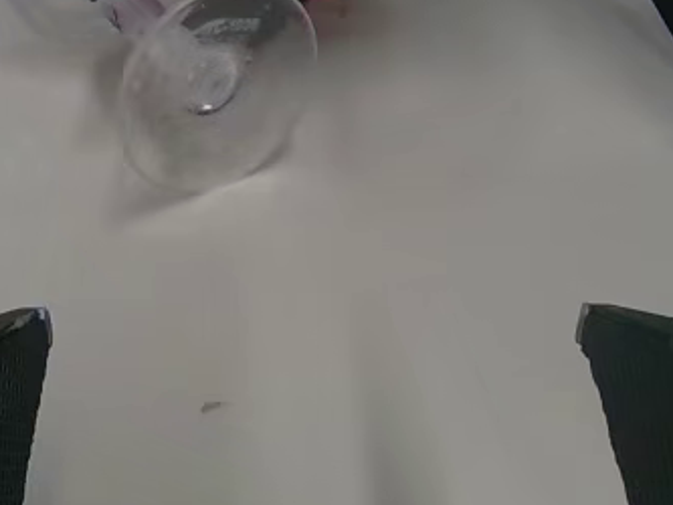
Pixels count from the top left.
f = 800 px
farther object (point (629, 110) | point (237, 124)):
point (629, 110)
point (304, 275) depth estimate:
22.5 cm
point (193, 118) observed depth:
25.2 cm
point (112, 279) z distance from camera:
21.7 cm
point (334, 255) range from camera:
23.1 cm
real distance point (385, 87) to point (193, 118):
7.5 cm
